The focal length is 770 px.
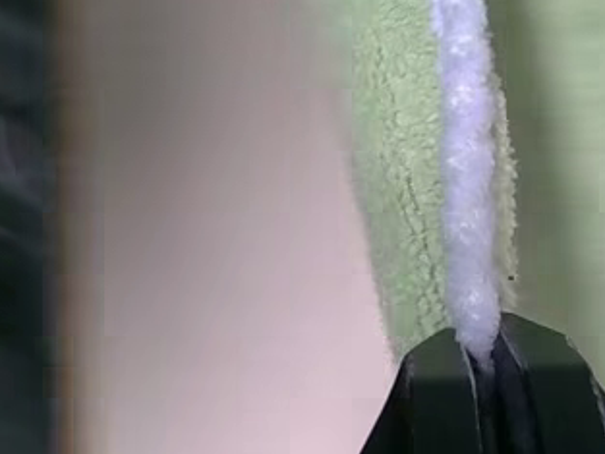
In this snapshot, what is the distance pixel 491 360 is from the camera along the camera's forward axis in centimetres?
8.2

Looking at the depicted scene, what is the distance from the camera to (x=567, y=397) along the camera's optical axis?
0.07 m

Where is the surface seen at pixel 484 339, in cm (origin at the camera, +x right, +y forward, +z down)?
(2.1, 8.4, 1.3)

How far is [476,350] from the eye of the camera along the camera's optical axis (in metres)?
0.08

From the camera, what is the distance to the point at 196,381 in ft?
0.55

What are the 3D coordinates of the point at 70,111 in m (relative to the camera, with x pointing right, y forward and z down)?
(-0.055, 0.197, -0.028)

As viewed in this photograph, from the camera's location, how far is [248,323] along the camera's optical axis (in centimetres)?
17.3

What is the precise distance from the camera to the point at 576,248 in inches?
7.17

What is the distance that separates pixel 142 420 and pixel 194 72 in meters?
0.09

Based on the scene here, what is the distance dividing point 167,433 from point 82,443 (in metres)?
0.02

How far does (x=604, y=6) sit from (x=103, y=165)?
0.14 m

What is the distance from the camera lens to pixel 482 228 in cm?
9.2

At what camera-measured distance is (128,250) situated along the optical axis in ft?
0.59

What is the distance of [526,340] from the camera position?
77mm

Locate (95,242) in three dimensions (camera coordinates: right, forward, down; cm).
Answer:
(-4.7, 18.2, 0.4)

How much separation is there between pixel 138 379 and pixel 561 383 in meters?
0.12
